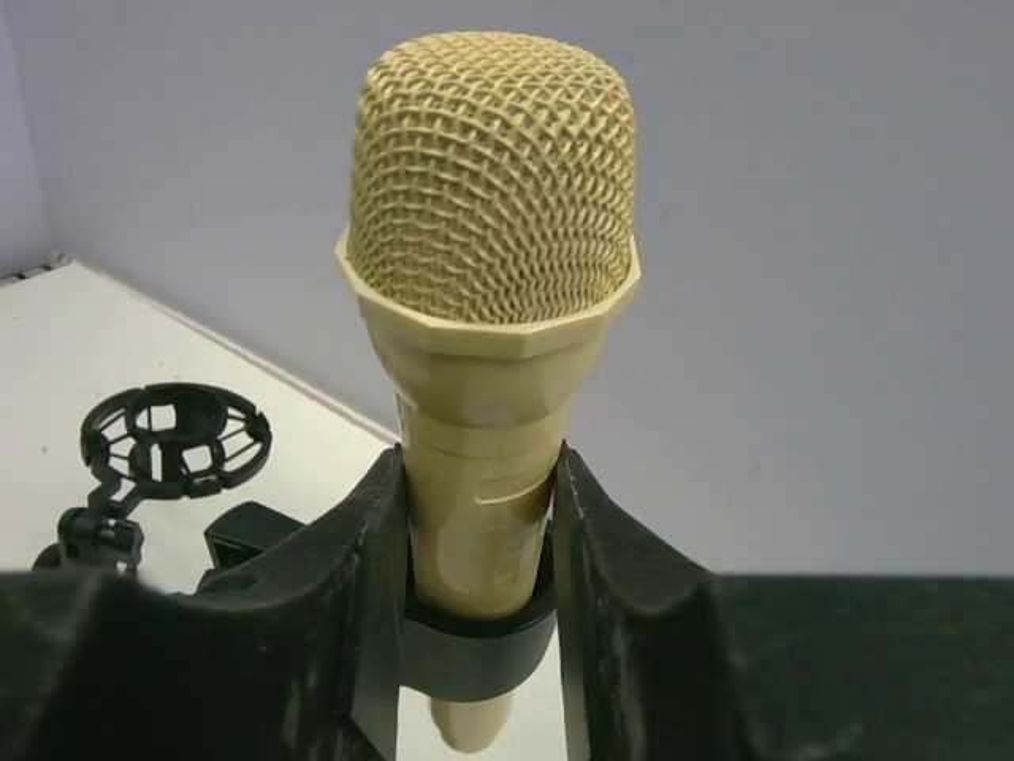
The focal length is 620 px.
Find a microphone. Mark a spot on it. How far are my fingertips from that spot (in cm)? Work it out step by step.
Where the fingertips would meet: at (485, 466), depth ≈ 14.9 cm
Microphone: at (487, 254), depth ≈ 8.8 cm
Ahead = object depth − fingertip depth = 8.8 − 14.9 = -6.1 cm
Right of the fingertips ≈ 0.3 cm
Down from the fingertips ≈ -3.8 cm
Total distance = √(ahead² + right² + down²) = √((-6.1)² + 0.3² + (-3.8)²) = 7.2 cm
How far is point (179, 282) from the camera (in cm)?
68.8
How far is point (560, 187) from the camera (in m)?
0.086
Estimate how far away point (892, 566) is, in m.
0.490
